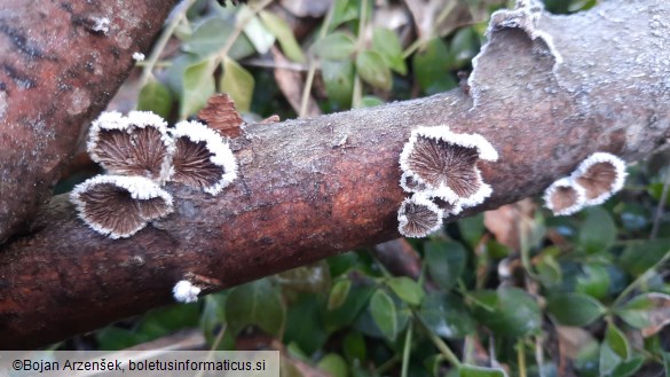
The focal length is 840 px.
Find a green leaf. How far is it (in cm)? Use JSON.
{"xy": [217, 40], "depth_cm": 25.7}
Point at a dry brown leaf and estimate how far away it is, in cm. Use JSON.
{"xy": [510, 221], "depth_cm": 26.0}
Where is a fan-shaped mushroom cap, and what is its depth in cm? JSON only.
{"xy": [119, 204], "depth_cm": 17.5}
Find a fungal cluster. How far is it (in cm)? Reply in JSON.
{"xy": [147, 170], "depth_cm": 17.7}
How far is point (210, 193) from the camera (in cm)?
17.8
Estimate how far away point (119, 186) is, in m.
0.171
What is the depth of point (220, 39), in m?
0.257
